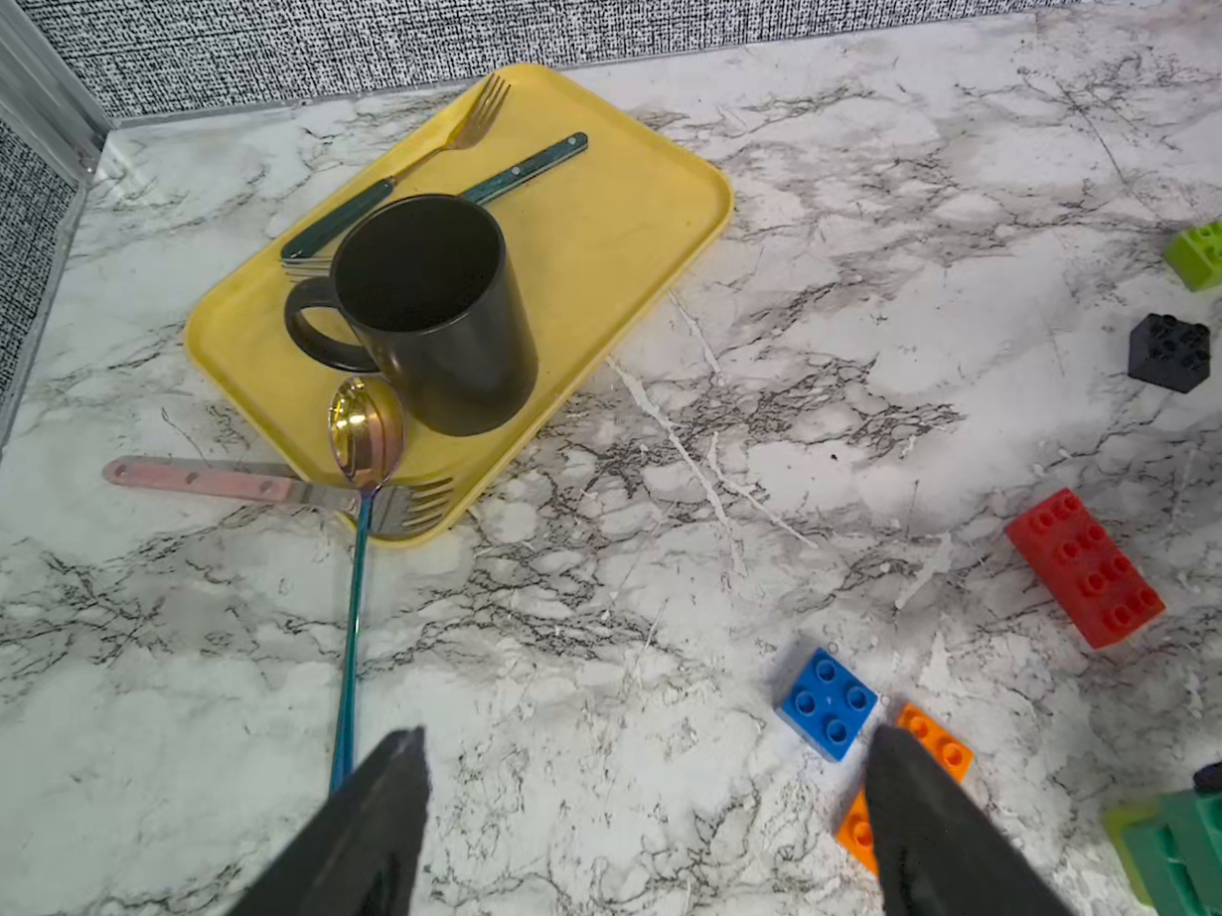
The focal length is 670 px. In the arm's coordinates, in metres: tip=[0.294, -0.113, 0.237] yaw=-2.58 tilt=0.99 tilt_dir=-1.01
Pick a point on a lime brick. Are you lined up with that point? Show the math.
Lime brick: at (1137, 838)
Where the gripper would land if it went straight down: (638, 783)
Gap right in the picture: about 0.189 m
Gap up in the picture: about -0.019 m
Picture right, in the arm's axes = (cos(yaw), sin(yaw)) = (cos(-2.58), sin(-2.58)) = (-0.846, -0.533)
Picture up, in the arm's axes = (-sin(yaw), cos(yaw)) = (0.533, -0.846)
Move = gap right * picture right + gap up * picture up = 0.189 * (-0.846, -0.533) + (-0.019) * (0.533, -0.846) = (-0.170, -0.085) m
Goal = tip + move = (0.294, -0.113) + (-0.170, -0.085) = (0.124, -0.198) m
Distance to move = sqrt((-0.170)^2 + (-0.085)^2) = 0.190 m
Lined up (within 0.02 m)? 0.190 >= 0.02, so no
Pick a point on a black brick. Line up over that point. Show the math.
Black brick: at (1169, 354)
Where the gripper would land if it went straight down: (638, 783)
Gap right in the picture: about 0.288 m
Gap up in the picture: about 0.186 m
Picture right, in the arm's axes = (cos(yaw), sin(yaw)) = (cos(-2.58), sin(-2.58)) = (-0.846, -0.533)
Picture up, in the arm's axes = (-sin(yaw), cos(yaw)) = (0.533, -0.846)
Move = gap right * picture right + gap up * picture up = 0.288 * (-0.846, -0.533) + 0.186 * (0.533, -0.846) = (-0.145, -0.311) m
Goal = tip + move = (0.294, -0.113) + (-0.145, -0.311) = (0.149, -0.424) m
Distance to move = sqrt((-0.145)^2 + (-0.311)^2) = 0.343 m
Lined up before the move (within 0.02 m)? 0.343 >= 0.02, so no
